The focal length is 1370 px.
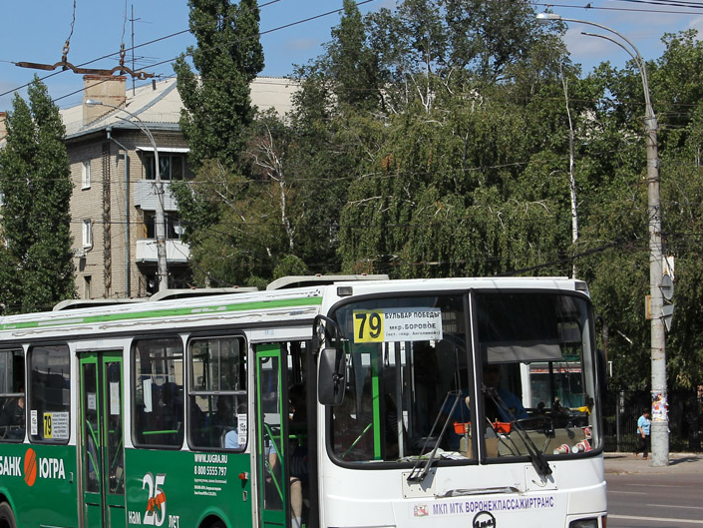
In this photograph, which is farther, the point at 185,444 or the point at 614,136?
the point at 614,136

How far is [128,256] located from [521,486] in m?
53.0

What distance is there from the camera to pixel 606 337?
4512cm

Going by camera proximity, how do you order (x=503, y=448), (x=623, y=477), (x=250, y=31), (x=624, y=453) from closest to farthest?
1. (x=503, y=448)
2. (x=623, y=477)
3. (x=624, y=453)
4. (x=250, y=31)

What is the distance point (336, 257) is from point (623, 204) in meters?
18.5

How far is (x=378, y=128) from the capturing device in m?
47.5

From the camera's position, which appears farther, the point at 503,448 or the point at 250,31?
the point at 250,31

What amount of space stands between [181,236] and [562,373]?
168 feet

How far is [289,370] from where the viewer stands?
991 centimetres

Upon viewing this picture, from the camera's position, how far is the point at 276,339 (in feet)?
32.9

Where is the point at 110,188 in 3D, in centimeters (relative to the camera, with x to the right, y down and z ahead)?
(-1165, -366, 6588)

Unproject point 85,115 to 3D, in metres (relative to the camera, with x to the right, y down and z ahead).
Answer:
(-13.54, -7.55, 69.48)

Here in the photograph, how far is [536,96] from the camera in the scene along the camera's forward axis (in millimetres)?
58162

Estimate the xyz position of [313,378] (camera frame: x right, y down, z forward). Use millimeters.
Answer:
(-262, 794, 9436)

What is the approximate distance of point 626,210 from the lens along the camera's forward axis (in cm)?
4088

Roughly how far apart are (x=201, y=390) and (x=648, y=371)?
3556 centimetres

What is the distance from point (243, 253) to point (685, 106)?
19.9 meters

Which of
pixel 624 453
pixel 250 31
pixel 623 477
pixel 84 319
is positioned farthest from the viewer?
pixel 250 31

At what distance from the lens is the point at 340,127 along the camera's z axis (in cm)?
5500

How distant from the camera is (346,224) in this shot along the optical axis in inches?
1797

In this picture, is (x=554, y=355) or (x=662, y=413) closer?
(x=554, y=355)

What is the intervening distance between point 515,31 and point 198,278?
18.7 metres

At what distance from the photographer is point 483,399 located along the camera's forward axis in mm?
9525
